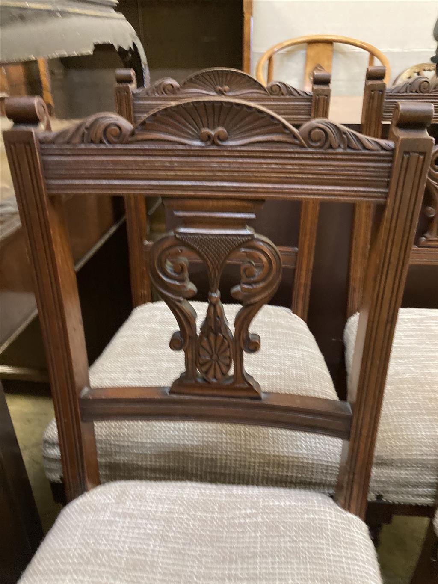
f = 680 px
* **estimated 3D distance, the cream fabric seat cushion at pixel (211, 440) to the spot at (344, 169) (centimeters):** 47.5
* **depth diff the cream fabric seat cushion at pixel (211, 440) - the spot at (351, 191) (centimeters):** 26.8
* **distance camera to the spot at (184, 226) (centimeters):** 80.3
* **camera depth of the spot at (81, 185) (centimeters):** 78.4
* **the spot at (344, 169) depth value (centimeters):** 74.9
